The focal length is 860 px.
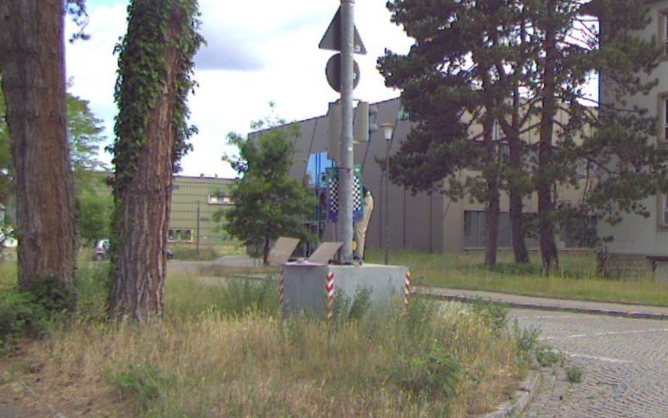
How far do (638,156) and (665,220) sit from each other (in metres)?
3.80

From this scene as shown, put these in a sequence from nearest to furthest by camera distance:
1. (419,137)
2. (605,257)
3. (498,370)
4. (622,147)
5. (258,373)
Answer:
(258,373) → (498,370) → (622,147) → (419,137) → (605,257)

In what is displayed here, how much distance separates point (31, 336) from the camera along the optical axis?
9816mm

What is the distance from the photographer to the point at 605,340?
1253 centimetres

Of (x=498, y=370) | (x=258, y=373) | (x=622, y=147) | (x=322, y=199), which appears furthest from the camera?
(x=622, y=147)

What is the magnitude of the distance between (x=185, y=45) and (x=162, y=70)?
498mm

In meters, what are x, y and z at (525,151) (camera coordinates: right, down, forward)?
(7.59, -2.17, 33.54)

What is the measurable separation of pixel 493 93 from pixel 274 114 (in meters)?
12.9

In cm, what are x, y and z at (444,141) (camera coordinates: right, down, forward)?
(426, -248, 3254)

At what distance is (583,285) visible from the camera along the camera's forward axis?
74.9 feet

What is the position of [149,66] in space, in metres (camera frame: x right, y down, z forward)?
(-2.20, -1.65, 10.54)

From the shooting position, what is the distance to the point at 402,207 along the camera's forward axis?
52.6m

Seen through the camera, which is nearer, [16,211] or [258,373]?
[258,373]

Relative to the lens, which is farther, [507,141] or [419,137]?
[507,141]

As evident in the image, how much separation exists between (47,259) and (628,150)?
26646mm

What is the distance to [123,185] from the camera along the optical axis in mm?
10705

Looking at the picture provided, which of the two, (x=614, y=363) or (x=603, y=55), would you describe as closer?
(x=614, y=363)

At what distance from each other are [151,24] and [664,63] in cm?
3010

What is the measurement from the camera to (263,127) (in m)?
41.9

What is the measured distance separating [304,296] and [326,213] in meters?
1.35

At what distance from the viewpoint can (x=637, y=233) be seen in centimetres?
3669

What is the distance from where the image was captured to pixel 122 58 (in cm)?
1059

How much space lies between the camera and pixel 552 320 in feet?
49.8
